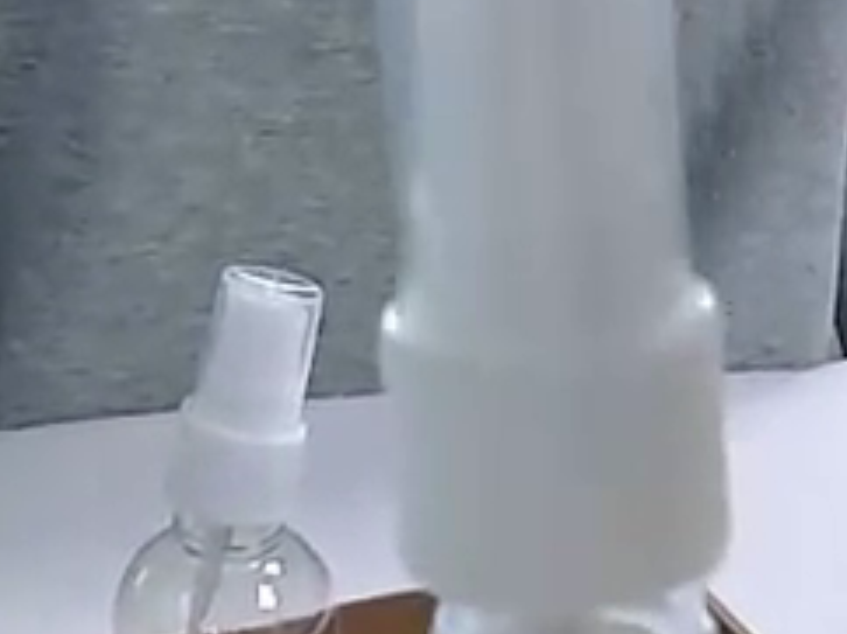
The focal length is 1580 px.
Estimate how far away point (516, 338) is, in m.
0.10
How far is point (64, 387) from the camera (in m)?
0.58
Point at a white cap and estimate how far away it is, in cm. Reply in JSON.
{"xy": [547, 324], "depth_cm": 9.5}
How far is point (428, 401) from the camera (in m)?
0.10
